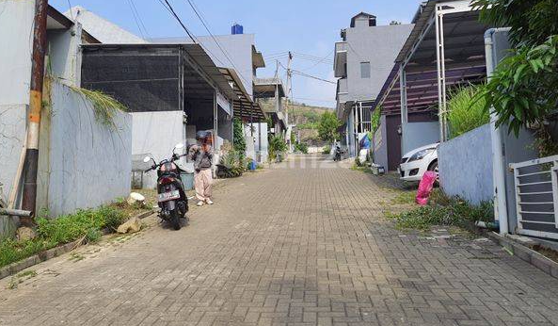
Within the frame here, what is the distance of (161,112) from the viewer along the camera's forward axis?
13397 millimetres

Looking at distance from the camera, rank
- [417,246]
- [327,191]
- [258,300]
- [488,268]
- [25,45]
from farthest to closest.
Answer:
[327,191] > [25,45] > [417,246] > [488,268] > [258,300]

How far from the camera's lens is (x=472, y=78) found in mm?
15158

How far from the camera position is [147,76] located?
13.5 metres

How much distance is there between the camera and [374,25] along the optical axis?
32817mm

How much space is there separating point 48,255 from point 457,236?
5.78 metres

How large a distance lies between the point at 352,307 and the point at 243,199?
7881 mm

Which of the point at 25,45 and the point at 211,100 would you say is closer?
the point at 25,45

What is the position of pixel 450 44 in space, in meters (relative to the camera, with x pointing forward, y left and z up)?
(12.65, -5.10, 3.53)

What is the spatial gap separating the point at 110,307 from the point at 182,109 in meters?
10.5

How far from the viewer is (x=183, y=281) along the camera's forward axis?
4.40 m

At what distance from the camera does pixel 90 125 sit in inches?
320

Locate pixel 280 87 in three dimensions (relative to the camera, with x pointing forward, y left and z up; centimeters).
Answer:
(3733, -15, 675)

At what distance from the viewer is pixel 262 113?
28147mm

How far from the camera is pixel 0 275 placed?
4.72m

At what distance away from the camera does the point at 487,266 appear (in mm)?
4766

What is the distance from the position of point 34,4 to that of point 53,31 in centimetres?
557

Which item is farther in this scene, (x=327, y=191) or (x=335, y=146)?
(x=335, y=146)

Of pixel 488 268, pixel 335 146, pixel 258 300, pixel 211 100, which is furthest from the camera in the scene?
pixel 335 146

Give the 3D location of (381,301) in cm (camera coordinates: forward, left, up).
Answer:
(371, -89, -120)

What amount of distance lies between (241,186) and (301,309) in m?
11.5

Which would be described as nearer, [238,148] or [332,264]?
[332,264]

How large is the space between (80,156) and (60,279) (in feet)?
11.7
